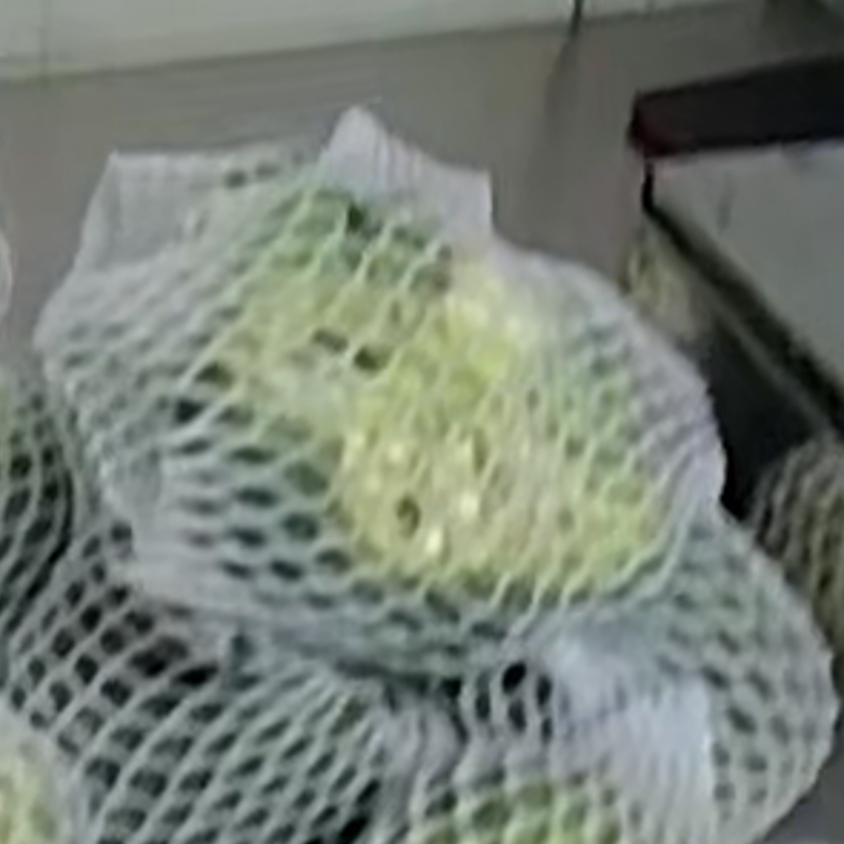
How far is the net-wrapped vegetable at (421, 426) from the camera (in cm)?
61.2
